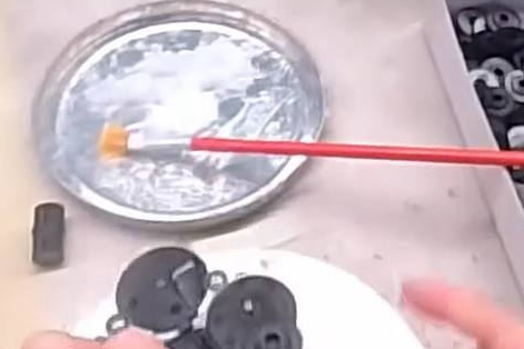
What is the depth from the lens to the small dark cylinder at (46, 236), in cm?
32.0
